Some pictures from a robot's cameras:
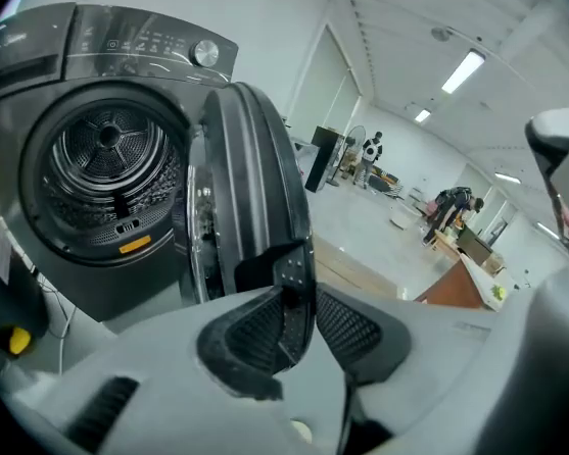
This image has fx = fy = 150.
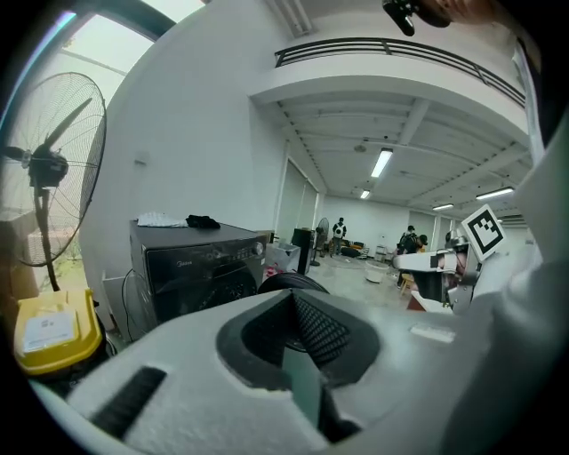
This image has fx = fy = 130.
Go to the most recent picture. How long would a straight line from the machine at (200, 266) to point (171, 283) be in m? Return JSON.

{"value_m": 0.11}

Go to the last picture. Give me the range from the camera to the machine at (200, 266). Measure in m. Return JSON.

{"value_m": 0.39}

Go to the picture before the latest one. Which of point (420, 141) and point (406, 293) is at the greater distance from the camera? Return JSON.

{"value": "point (420, 141)"}

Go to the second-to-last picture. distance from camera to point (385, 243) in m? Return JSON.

{"value_m": 2.00}

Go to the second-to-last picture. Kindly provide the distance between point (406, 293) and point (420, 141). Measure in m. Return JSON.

{"value_m": 5.24}

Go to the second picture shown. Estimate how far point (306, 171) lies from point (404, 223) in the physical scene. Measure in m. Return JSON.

{"value_m": 5.09}

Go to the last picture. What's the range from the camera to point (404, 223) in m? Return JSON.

{"value_m": 4.90}

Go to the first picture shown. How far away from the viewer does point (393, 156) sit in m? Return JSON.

{"value_m": 4.19}

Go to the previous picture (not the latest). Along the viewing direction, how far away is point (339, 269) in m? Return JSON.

{"value_m": 1.14}

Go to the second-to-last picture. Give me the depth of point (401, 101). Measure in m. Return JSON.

{"value_m": 2.78}

